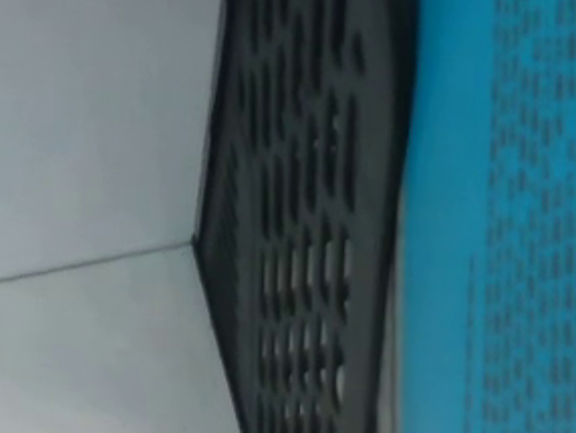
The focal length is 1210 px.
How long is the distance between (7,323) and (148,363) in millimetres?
57

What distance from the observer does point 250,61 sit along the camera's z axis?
0.30 metres

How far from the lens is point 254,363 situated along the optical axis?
37.7 cm

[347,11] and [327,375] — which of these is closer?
[347,11]

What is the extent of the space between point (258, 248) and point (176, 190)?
11.3cm

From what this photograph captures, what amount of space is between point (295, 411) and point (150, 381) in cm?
14.9

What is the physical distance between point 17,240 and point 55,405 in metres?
0.07

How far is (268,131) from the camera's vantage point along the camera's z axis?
290 mm

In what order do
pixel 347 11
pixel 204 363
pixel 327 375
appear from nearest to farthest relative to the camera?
pixel 347 11 → pixel 327 375 → pixel 204 363

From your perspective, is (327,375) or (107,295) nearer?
(327,375)

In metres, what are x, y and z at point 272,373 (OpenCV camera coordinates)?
(-0.004, 0.045, 0.349)

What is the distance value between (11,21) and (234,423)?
19.9 cm

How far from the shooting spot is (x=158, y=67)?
357 mm

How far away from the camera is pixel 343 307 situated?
0.25 metres

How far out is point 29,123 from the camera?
14.35 inches

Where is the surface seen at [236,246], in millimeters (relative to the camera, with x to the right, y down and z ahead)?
(-16, 9, 371)

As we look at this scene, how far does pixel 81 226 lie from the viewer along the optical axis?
43.9 centimetres

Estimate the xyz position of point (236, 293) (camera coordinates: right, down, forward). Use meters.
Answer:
(-0.016, 0.025, 0.390)

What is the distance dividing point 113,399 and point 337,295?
23.0 cm

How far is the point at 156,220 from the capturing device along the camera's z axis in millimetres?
454

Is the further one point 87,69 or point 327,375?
point 87,69

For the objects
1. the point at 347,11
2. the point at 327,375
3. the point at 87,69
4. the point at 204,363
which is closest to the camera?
the point at 347,11

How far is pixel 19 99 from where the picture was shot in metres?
0.35
